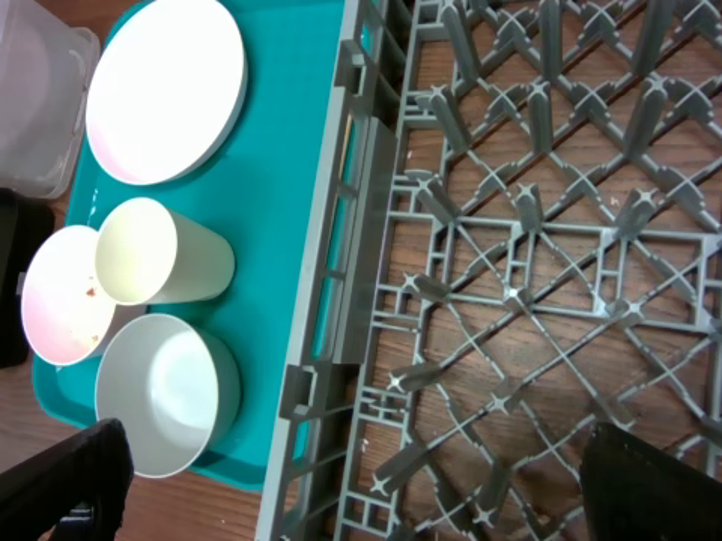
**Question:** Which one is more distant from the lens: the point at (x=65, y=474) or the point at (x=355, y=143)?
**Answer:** The point at (x=355, y=143)

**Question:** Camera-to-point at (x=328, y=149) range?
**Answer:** ~275 mm

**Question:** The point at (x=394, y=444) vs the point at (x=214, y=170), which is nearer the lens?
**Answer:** The point at (x=394, y=444)

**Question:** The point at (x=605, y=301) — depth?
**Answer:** ~292 mm

